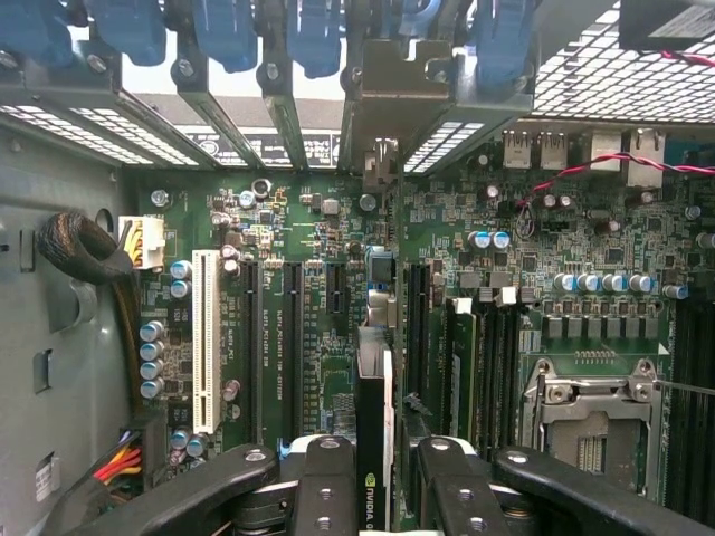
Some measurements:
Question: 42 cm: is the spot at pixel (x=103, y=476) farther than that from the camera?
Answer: No

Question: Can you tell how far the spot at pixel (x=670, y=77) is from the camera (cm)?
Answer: ~13.8 cm

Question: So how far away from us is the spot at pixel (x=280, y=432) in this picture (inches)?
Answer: ~8.6 in

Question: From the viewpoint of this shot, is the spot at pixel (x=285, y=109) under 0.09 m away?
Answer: No

